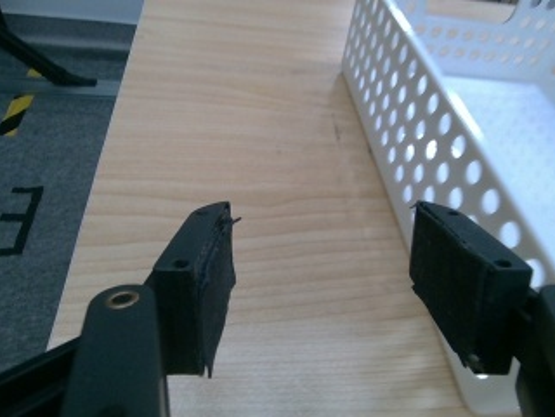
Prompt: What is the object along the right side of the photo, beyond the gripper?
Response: It is a white basket with round holes in its sides.

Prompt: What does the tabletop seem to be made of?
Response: Light-coloured wood

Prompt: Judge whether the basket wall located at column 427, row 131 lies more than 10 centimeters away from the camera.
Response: yes

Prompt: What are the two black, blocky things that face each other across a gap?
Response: The gripper's fingers

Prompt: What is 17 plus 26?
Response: 43

